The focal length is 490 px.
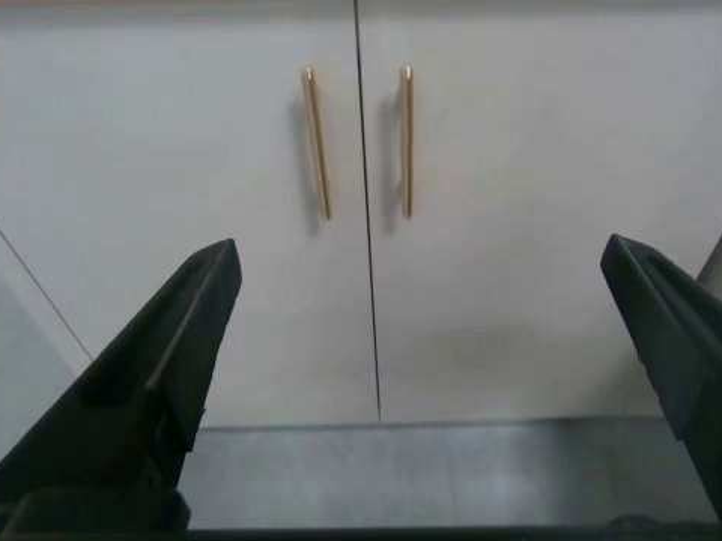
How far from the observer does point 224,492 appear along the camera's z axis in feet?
2.615

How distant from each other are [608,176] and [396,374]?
1.395ft

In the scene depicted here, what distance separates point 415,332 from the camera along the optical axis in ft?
2.294

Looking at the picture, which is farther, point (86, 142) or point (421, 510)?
point (421, 510)

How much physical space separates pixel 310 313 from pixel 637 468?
60.2 centimetres

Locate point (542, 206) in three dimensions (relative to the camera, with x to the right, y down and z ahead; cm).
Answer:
(20.3, -7.2, 54.1)

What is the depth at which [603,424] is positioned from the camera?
83.2 cm

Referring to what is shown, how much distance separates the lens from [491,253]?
591 mm

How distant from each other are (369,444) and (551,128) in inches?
22.98

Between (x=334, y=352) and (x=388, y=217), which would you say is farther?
(x=334, y=352)

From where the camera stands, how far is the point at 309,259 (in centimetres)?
60.3

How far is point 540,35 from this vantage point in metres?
0.419

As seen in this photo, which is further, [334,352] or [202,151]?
[334,352]

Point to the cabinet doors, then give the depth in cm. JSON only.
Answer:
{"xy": [209, 224], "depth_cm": 57.0}

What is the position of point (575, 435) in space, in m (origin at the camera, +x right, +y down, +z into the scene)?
(0.369, 0.283, 0.822)

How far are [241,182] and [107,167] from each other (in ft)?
0.448

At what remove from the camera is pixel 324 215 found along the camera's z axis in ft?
1.741

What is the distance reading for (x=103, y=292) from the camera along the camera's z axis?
2.150ft
